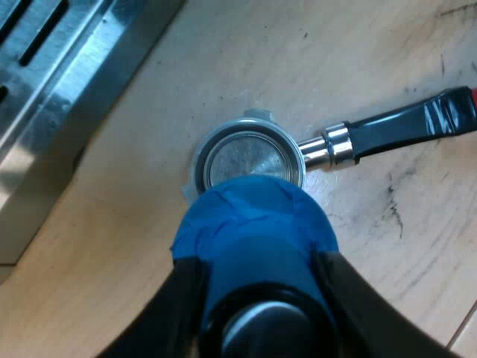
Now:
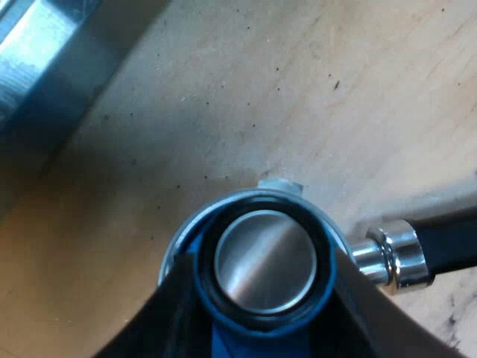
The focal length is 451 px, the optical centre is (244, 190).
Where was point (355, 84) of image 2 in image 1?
[317, 34]
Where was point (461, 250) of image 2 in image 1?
[379, 130]
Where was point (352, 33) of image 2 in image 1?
[315, 1]
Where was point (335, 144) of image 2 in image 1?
[305, 74]
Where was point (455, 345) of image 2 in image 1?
[393, 206]
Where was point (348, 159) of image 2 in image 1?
[315, 84]
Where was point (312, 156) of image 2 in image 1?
[290, 82]
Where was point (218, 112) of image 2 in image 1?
[228, 56]
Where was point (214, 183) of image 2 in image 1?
[227, 101]
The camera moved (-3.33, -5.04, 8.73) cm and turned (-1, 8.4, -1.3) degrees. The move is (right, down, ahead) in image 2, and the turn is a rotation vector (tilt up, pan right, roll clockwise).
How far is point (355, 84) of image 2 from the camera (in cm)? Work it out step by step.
Same point in image 1: (317, 34)
Lens distortion: small
With the camera's turn undone = (317, 34) rotated by (1, -8.4, 1.3) degrees = (254, 28)
Parallax in x = 254 - 355 = -101 px
Pixels from centre = 254 - 244 = 10 px
Depth = (focal length * move right - pixels from centre * move ahead) / parallax = (451 * (-3.33) - 10 * 8.73) / (-101) = (-1501.83 - 87.3) / (-101) = -1589.13 / (-101) = 15.7 cm
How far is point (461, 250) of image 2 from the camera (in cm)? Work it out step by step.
Same point in image 1: (379, 130)
Lens distortion: small
With the camera's turn undone = (379, 130) rotated by (1, -8.4, 1.3) degrees = (311, 126)
Parallax in x = 311 - 461 = -150 px
Pixels from centre = 311 - 244 = 67 px
Depth = (focal length * move right - pixels from centre * move ahead) / parallax = (451 * (-3.33) - 67 * 8.73) / (-150) = (-1501.83 - 584.91) / (-150) = -2086.74 / (-150) = 13.9 cm
